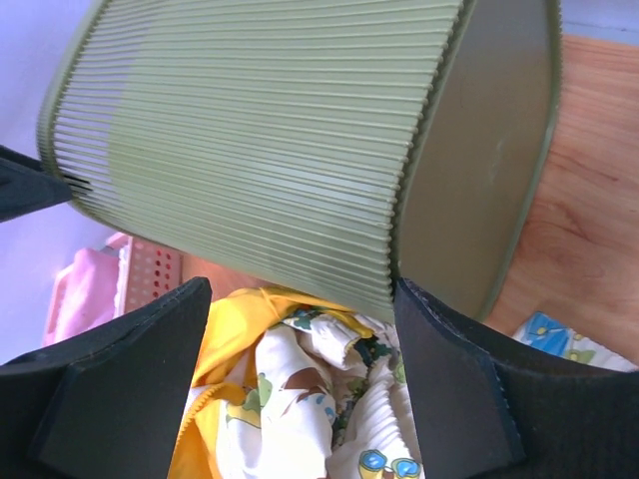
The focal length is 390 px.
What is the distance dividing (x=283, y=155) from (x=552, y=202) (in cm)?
22.4

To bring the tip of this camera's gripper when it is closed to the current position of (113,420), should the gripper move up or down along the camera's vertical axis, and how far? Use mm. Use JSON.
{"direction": "down", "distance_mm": 19}

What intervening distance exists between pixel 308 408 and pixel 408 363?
0.411 ft

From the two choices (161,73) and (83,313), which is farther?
(83,313)

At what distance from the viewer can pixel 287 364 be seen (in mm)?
263

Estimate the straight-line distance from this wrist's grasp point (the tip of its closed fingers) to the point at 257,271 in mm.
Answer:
43

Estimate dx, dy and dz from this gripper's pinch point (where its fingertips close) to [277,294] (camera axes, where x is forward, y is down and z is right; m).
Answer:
(0.168, 0.028, -0.026)

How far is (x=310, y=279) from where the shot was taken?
0.16 meters

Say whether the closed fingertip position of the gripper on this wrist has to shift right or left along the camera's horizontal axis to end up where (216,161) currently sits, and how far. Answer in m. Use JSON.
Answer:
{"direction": "left", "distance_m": 0.038}

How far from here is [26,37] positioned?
43.1 centimetres

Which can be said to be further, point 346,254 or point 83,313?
point 83,313

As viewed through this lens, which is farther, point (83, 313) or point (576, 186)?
point (83, 313)

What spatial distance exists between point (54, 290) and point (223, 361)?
0.42 m

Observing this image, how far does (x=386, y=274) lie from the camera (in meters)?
0.14

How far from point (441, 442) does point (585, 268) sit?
0.722 ft

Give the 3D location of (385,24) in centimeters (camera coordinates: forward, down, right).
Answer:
(14.0, -7.7, 2.5)

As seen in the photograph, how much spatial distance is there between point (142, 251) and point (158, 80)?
0.34 meters

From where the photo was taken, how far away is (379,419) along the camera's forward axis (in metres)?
0.24

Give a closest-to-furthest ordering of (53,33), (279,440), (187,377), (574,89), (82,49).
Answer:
(187,377), (279,440), (82,49), (574,89), (53,33)

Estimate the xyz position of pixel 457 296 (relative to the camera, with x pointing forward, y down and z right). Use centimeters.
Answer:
(21.1, 3.3, 7.7)

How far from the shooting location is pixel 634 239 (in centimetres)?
24.4

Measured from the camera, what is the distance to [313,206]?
14.6cm

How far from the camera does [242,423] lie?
10.09 inches

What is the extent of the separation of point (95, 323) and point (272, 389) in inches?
11.57

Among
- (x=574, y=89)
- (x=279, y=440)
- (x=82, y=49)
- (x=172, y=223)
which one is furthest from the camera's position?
(x=574, y=89)

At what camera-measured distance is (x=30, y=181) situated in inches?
10.16

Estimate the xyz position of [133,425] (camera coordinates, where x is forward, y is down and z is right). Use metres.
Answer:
(0.090, 0.044, -0.043)
